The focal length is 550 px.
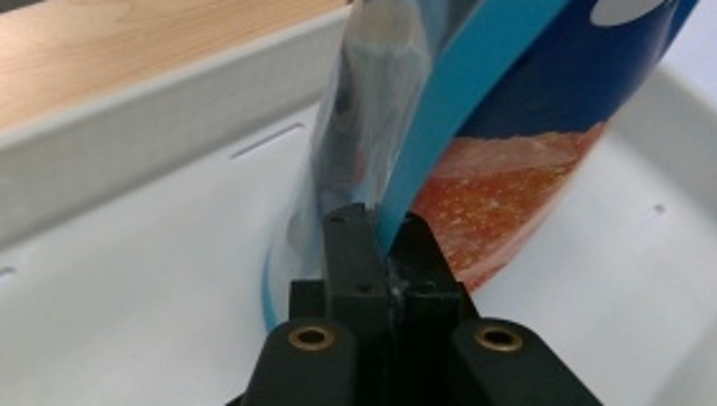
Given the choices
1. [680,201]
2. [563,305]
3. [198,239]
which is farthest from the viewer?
[680,201]

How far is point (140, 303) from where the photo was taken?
0.158 meters

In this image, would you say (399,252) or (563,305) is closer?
(399,252)

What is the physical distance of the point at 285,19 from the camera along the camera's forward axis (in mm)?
290

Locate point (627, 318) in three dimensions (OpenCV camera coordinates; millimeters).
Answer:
(101, 44, 214)

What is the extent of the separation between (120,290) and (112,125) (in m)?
0.049

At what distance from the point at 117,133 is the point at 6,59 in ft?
0.340

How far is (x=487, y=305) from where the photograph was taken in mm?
196

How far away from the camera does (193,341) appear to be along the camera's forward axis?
0.156 meters

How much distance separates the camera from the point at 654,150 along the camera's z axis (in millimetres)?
268

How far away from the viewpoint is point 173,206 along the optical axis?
0.180 metres

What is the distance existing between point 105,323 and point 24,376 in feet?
0.081

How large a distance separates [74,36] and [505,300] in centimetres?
21.2

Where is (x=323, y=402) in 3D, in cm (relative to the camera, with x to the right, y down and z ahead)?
(-0.4, 2.2, 6.0)

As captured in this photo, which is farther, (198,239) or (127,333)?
(198,239)

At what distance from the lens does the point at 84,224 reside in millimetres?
166

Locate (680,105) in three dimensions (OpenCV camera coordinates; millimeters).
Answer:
(141, -42, 256)

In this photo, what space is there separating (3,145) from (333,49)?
123mm

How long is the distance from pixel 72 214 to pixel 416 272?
0.413 feet

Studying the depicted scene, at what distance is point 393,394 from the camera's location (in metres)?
0.082

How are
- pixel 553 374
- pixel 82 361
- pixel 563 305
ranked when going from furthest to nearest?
pixel 563 305, pixel 82 361, pixel 553 374

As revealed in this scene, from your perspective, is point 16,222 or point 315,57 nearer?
point 16,222

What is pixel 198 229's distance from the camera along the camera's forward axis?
17.8 centimetres
